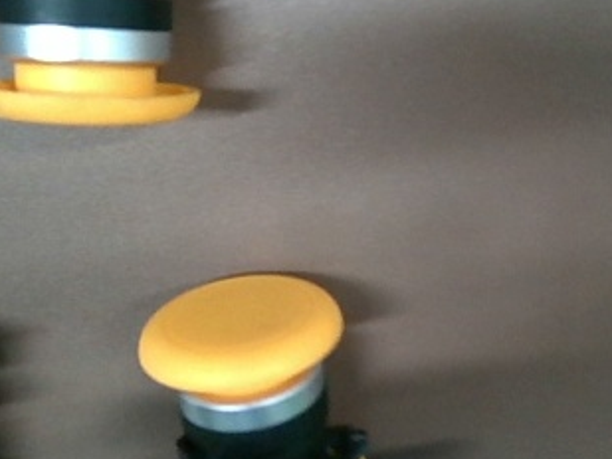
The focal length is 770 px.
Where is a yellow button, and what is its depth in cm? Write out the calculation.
Location: (234, 339)
Opposite edges: (141, 338), (339, 338)
Size in pixels = 339 - 141 = 198 px
Real size ~ 3.7 cm
Depth = focal length * real size / size in pixels = 770 * 3.7 / 198 = 14.4 cm
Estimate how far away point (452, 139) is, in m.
0.155
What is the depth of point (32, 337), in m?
0.174
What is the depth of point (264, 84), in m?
0.154
